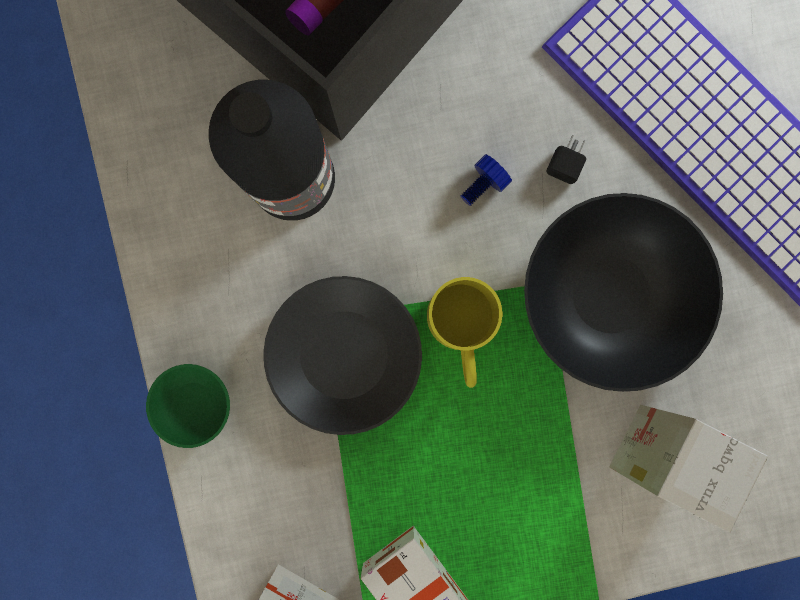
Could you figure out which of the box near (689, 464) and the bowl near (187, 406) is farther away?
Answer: bowl
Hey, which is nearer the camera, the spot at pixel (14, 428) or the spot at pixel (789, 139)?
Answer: spot at pixel (789, 139)
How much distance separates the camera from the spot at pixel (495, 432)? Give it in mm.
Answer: 1086
